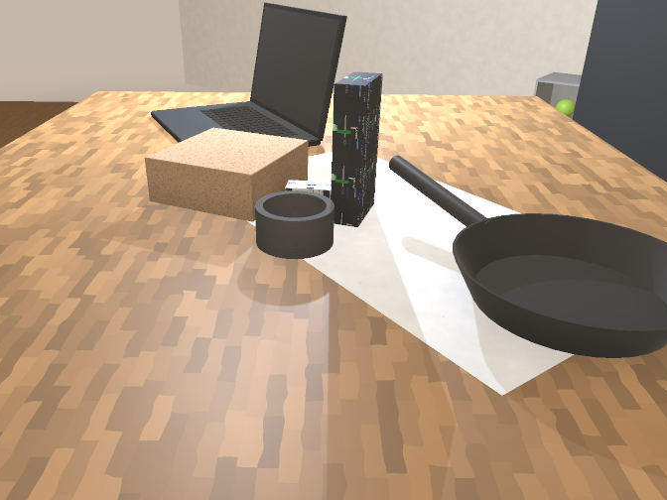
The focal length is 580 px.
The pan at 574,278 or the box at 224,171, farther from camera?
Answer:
box
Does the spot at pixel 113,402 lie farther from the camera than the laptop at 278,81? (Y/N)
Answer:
N
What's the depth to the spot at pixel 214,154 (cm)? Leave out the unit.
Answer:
80
